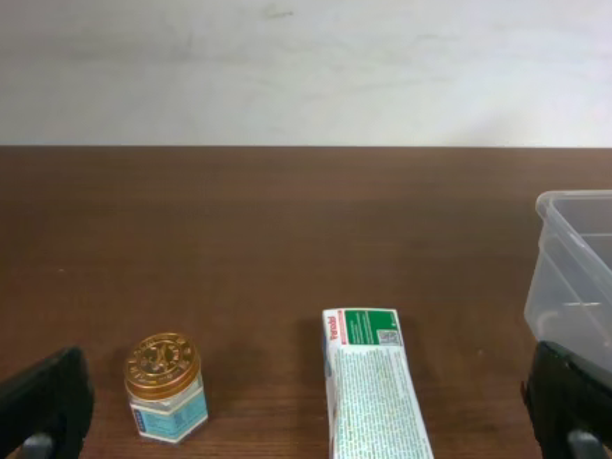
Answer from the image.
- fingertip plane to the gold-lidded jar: 3.9 inches
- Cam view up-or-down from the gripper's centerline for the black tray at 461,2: not found
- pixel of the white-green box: 371,389
